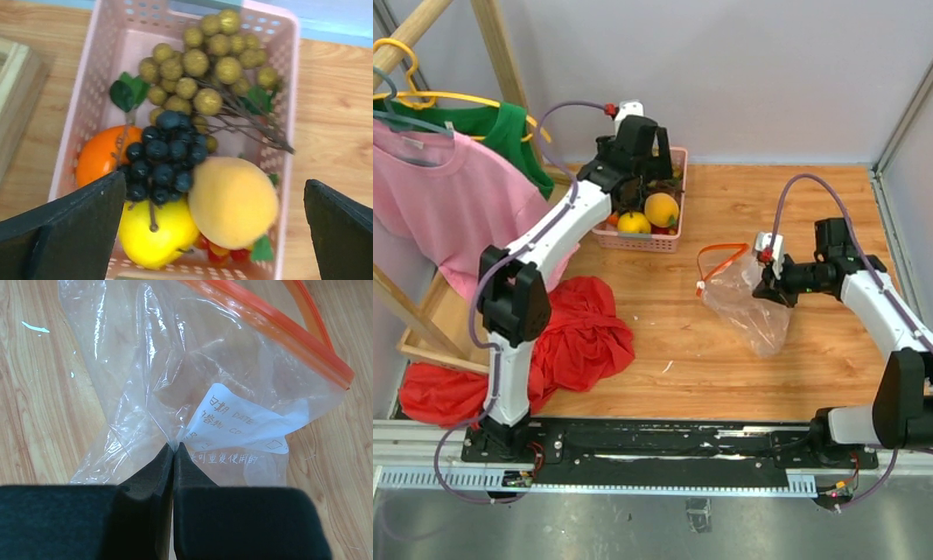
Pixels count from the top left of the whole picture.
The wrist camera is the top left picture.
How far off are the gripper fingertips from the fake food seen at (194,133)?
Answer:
14.2 centimeters.
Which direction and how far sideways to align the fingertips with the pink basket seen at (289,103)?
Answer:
Right 7.4 centimeters.
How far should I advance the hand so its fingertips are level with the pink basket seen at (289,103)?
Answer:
15.4 centimeters.
